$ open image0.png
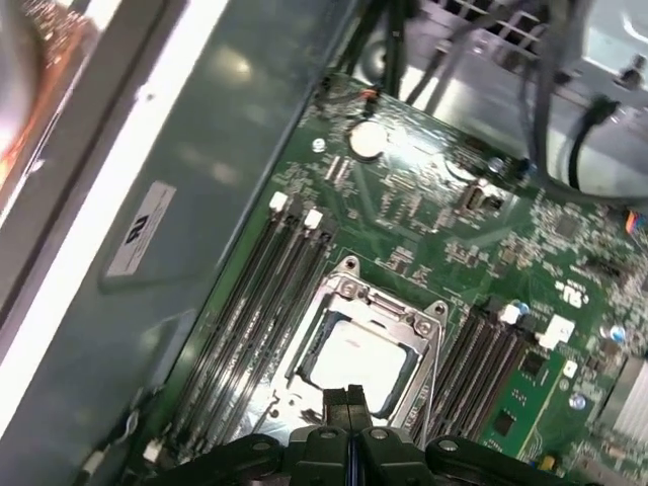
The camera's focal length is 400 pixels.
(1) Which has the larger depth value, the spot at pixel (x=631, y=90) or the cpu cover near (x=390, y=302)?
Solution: the cpu cover near (x=390, y=302)
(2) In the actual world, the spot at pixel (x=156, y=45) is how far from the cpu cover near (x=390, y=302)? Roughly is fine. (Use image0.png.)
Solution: 7 in
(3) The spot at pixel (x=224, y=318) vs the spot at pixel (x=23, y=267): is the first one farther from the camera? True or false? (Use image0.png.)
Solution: true
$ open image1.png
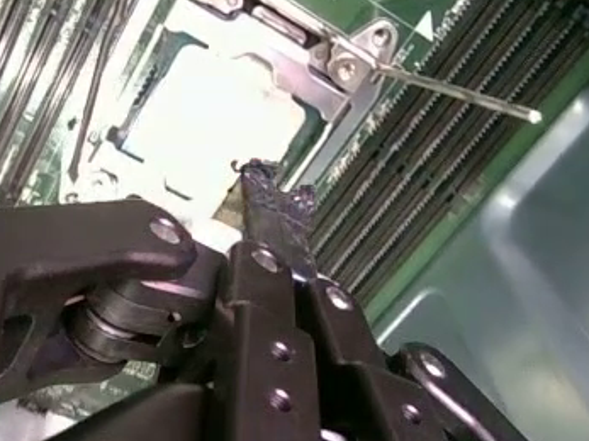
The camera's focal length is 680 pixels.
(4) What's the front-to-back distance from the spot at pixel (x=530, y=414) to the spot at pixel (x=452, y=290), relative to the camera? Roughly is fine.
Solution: 2 in
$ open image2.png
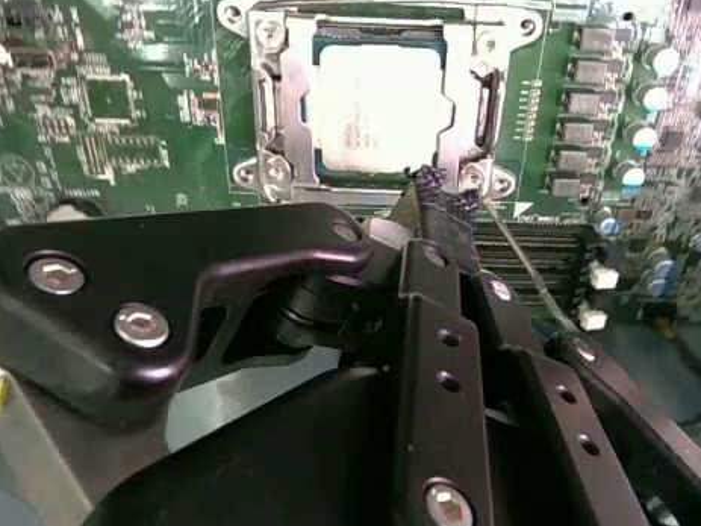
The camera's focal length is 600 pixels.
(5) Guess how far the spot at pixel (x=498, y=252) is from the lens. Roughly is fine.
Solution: 9 in
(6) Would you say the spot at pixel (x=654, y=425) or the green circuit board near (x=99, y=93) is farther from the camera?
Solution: the green circuit board near (x=99, y=93)
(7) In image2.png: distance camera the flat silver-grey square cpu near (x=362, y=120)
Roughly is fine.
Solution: 8 in
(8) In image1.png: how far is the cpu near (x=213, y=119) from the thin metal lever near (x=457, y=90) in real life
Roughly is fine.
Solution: 3 in
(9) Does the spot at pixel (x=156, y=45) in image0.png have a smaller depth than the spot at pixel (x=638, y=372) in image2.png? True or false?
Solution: true
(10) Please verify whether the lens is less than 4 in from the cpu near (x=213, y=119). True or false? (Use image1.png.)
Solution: false
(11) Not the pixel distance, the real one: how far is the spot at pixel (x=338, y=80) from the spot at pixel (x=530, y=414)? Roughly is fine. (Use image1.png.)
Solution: 4 in
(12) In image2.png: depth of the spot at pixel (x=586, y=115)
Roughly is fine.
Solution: 8 in
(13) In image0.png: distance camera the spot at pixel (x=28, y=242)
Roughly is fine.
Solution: 3 in
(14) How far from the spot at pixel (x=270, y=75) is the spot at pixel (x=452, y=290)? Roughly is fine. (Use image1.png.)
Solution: 4 in
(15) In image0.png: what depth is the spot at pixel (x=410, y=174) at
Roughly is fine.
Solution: 9 in
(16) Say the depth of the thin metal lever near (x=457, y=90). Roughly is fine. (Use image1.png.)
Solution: 7 in
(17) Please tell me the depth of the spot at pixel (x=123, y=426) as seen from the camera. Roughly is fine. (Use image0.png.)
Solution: 8 in
